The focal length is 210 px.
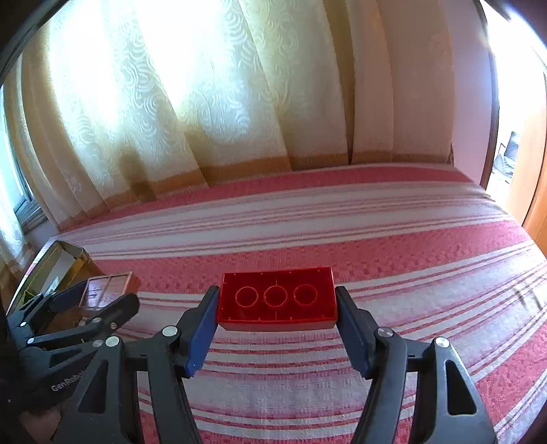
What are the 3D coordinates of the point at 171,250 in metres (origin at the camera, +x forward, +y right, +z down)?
(0.239, -0.131, 0.018)

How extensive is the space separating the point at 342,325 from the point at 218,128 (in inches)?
12.46

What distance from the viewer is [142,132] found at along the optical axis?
0.879 ft

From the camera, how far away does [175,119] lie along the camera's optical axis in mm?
270

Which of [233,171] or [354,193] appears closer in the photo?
[354,193]

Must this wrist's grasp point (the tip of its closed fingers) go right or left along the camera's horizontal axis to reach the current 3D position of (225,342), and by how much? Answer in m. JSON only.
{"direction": "left", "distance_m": 0.039}

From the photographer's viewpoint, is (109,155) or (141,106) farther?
(109,155)

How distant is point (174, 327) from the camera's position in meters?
0.074

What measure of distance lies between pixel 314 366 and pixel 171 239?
0.228m

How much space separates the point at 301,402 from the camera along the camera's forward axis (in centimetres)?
10.1

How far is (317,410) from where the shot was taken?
0.313 feet

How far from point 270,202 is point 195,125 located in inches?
7.17

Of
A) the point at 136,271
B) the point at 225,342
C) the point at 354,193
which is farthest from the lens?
the point at 354,193

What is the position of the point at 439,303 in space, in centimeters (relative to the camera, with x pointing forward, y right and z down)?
(13.2, 13.9, 5.7)

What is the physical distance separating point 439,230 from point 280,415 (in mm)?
247

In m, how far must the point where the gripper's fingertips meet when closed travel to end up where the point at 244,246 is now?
0.104

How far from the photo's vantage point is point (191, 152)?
319 mm

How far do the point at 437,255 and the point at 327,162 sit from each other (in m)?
0.240

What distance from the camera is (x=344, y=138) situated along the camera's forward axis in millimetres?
305

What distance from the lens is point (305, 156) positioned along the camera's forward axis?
33.6 cm

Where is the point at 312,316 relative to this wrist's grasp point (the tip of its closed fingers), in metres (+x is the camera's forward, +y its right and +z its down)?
(-0.031, 0.017, 0.004)

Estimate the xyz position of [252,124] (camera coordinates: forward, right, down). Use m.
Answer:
(0.285, -0.035, -0.168)

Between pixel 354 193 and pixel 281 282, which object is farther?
pixel 354 193

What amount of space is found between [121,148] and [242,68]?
0.917ft

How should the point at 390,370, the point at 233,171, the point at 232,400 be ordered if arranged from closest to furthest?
the point at 390,370 → the point at 232,400 → the point at 233,171

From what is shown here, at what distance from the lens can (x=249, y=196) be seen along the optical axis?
1.010 ft

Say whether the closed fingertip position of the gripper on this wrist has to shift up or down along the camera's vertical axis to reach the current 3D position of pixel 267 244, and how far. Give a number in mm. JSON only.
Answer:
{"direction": "up", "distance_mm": 27}
